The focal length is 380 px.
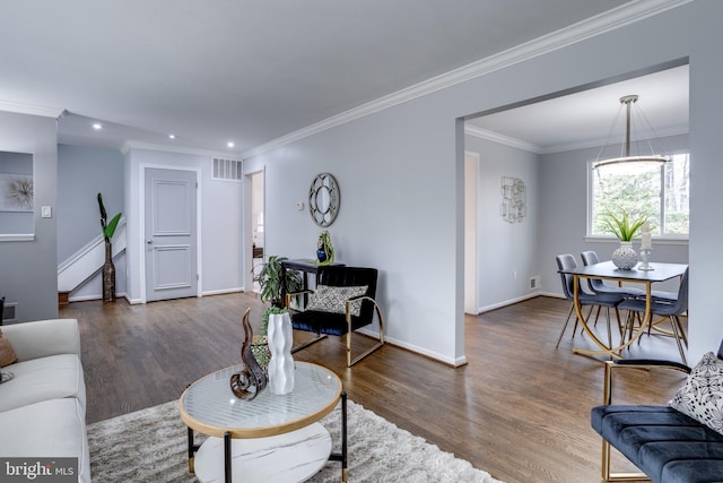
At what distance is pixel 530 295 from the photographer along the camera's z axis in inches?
245

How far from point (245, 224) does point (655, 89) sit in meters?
6.04

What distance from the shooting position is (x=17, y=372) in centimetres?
204

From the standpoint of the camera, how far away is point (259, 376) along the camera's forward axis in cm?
184

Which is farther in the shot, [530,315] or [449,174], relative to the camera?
[530,315]

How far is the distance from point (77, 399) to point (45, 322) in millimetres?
924

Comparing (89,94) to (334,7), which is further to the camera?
(89,94)

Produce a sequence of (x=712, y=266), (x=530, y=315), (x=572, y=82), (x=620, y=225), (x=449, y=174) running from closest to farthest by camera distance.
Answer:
(x=712, y=266), (x=572, y=82), (x=449, y=174), (x=620, y=225), (x=530, y=315)

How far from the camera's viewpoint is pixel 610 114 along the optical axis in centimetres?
450

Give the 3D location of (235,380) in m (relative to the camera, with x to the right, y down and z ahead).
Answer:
(-0.63, 0.70, 1.89)

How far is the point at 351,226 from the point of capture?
14.6 feet

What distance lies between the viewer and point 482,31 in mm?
2535

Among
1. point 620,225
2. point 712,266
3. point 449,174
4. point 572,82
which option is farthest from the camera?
point 620,225

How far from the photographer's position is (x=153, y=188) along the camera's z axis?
19.6 ft

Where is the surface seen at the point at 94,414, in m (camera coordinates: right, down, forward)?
(-1.74, 1.13, 2.45)

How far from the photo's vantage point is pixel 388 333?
4.01 metres

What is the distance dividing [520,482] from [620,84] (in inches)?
139

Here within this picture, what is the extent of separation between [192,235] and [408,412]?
518 centimetres

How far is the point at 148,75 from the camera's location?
3.22 metres

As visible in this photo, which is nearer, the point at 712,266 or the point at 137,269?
the point at 712,266

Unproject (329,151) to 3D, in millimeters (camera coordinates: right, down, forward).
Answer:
(-404, -1135, 4715)

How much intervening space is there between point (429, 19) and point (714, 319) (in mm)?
2360

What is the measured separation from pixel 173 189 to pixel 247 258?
1.71 m
